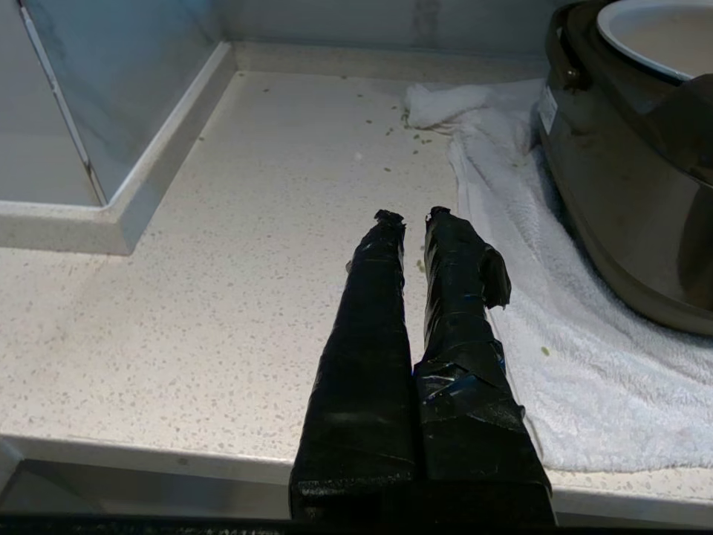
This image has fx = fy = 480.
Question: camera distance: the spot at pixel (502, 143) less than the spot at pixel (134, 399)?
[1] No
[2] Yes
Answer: [1]

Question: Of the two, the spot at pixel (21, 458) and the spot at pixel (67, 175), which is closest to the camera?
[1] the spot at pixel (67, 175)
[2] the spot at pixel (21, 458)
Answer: [2]

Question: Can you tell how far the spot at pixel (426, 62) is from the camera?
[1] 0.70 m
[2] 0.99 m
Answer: [1]

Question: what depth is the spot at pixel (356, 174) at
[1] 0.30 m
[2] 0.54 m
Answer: [2]

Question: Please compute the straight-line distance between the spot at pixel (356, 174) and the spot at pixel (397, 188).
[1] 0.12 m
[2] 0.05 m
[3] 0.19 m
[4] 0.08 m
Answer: [2]

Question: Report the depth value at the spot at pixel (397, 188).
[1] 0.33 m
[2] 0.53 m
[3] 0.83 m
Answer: [2]

